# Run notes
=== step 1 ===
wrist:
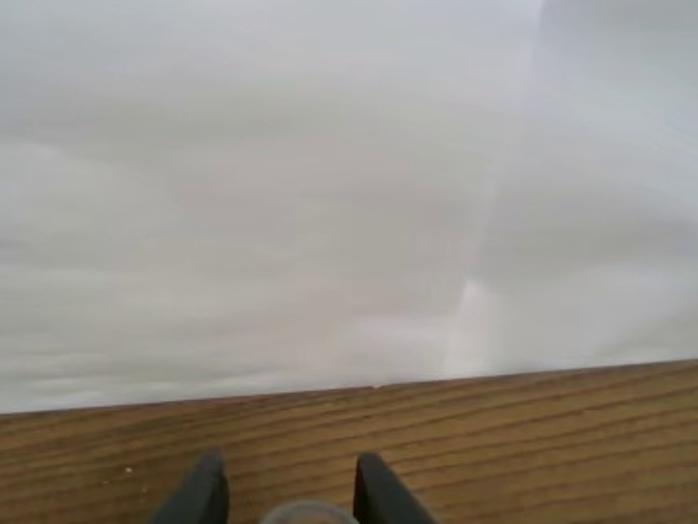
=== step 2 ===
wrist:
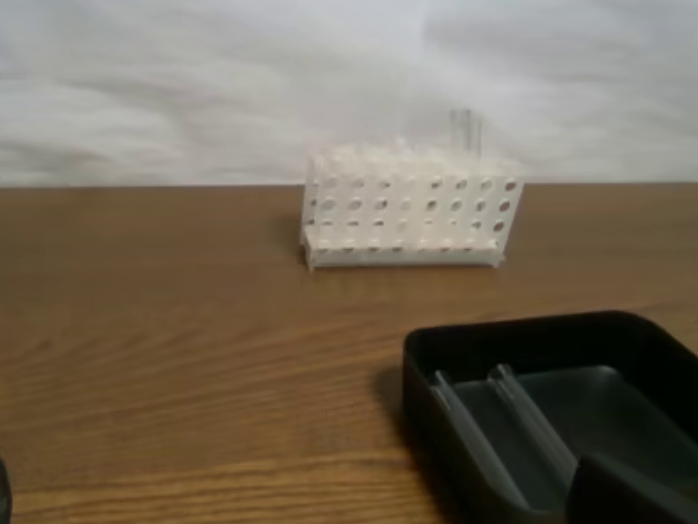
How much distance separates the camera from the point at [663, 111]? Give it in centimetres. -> 75.1
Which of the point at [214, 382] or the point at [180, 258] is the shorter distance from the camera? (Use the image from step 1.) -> point at [180, 258]
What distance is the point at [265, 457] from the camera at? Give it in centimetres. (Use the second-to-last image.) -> 24.7
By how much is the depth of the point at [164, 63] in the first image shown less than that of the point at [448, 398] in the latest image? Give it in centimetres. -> 17.7
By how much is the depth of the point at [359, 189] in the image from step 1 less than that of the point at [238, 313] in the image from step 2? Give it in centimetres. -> 19.7
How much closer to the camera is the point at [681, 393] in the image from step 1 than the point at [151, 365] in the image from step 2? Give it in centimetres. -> 6.4
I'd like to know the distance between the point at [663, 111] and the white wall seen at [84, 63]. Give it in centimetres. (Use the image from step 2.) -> 67.1
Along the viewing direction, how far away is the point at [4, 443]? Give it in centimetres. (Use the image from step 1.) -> 24.1
